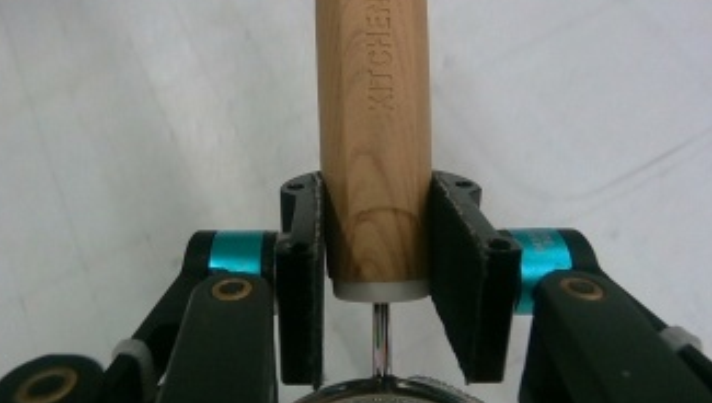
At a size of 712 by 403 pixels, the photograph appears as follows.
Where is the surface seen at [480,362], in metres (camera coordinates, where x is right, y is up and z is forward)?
(0.020, -0.026, 0.077)

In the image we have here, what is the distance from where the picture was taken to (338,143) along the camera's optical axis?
0.10m

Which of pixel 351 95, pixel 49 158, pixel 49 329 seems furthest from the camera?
pixel 49 158

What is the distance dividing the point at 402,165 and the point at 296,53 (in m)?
0.12

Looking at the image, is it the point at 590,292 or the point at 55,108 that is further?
the point at 55,108

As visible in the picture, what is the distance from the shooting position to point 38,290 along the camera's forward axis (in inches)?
6.32

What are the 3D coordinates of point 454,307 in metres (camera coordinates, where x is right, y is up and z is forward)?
(0.017, -0.019, 0.085)

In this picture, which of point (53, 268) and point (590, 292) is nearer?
point (590, 292)

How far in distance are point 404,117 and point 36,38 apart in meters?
0.19

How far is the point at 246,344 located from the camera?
56 millimetres

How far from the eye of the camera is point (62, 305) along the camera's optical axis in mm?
159

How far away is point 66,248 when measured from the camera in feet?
0.55

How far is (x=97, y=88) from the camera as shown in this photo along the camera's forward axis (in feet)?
0.63

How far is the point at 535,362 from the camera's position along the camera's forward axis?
0.241 feet

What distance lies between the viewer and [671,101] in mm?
196

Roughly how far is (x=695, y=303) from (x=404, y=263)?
0.419ft

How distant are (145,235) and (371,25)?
0.12 metres

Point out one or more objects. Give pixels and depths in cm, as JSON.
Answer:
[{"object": "handle", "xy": [373, 97], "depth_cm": 9.3}]
